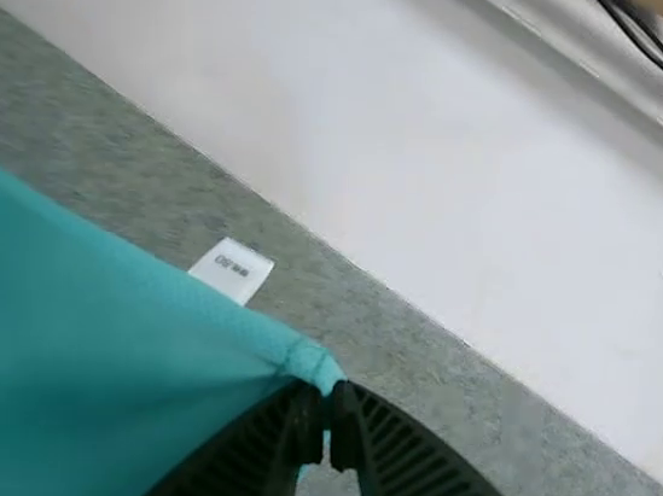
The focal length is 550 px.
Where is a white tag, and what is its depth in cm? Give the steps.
Location: (230, 268)
Endpoints: (206, 252), (261, 285)
Span in pixels = √((261 - 206)² + (285 - 252)²) = 64 px
Real span ≈ 5.0 cm
Distance from the camera = focal length × real span / span in pixels = 550 × 5.0 / 64 = 43.0 cm
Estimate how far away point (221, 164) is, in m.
0.52
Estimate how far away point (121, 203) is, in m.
0.44
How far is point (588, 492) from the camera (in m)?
0.45
